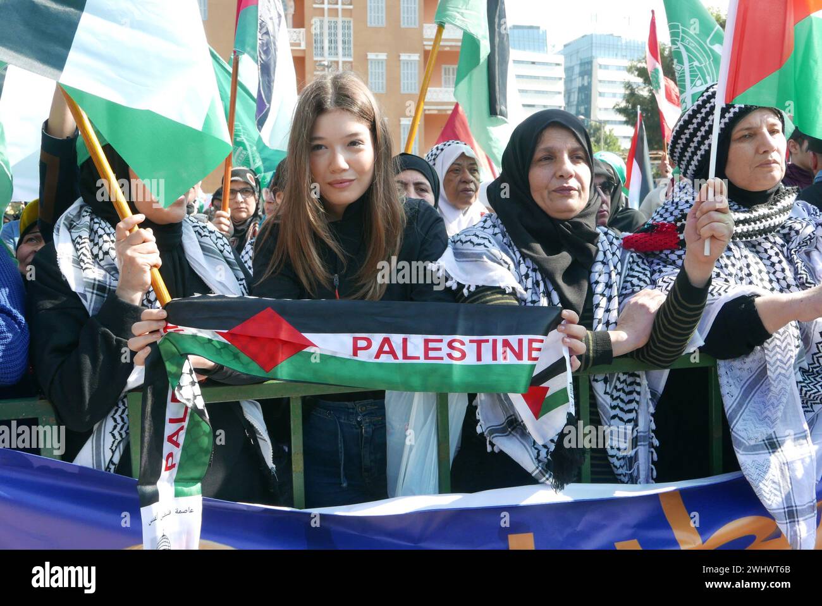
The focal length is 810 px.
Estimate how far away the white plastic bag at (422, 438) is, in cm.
283.8
